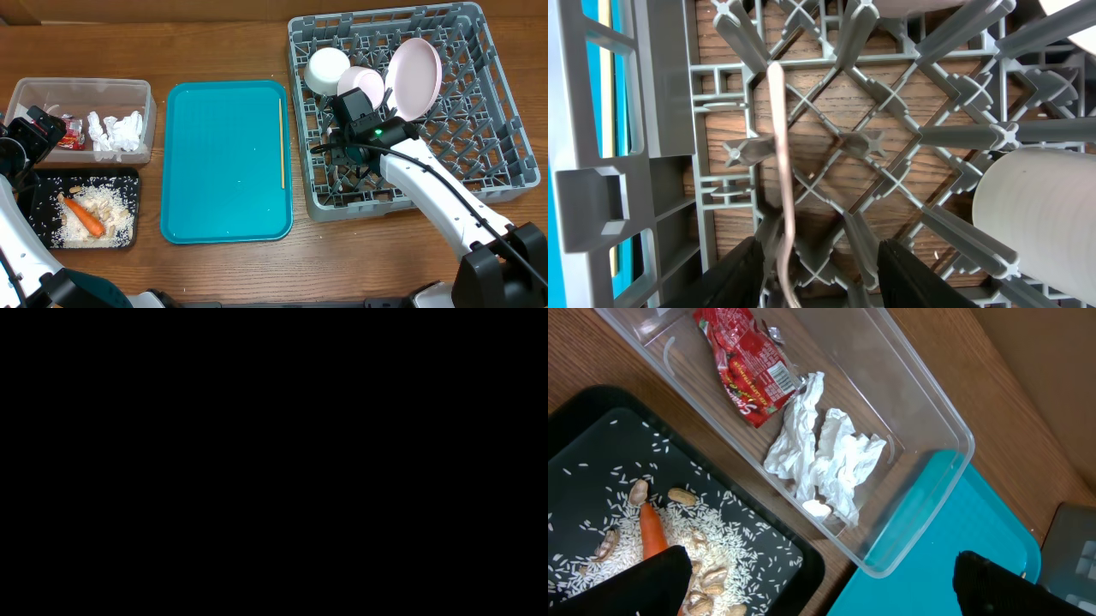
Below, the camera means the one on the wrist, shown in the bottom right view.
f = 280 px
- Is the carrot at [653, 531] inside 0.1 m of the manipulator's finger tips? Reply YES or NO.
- NO.
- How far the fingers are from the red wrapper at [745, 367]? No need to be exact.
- About 24 cm.
